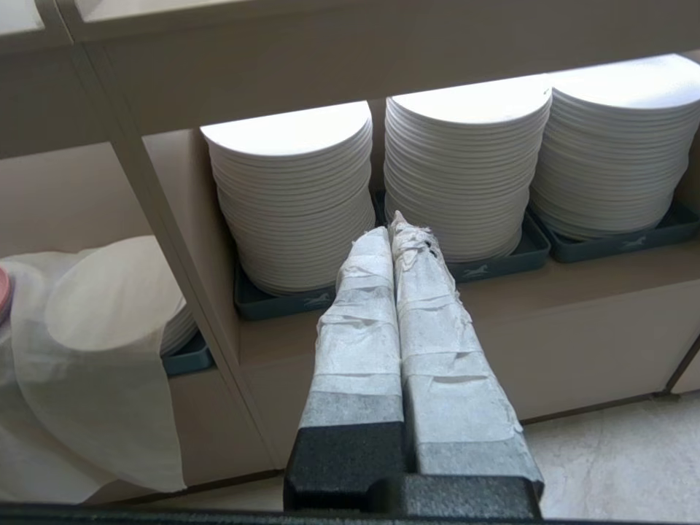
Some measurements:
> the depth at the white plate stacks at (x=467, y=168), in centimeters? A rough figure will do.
That's 66 centimeters.
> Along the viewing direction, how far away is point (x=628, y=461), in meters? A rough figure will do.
Maybe 0.95 meters.
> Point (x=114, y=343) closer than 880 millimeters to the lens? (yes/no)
yes
